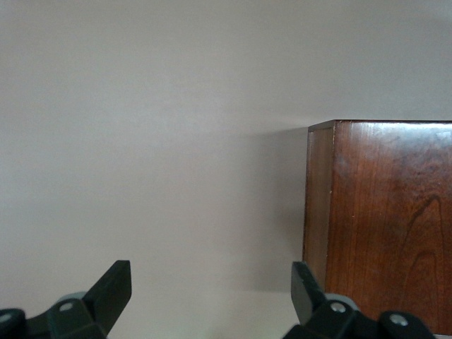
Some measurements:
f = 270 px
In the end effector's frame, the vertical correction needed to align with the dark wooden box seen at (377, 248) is 84 mm down.
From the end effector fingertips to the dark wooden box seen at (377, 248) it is 373 mm.
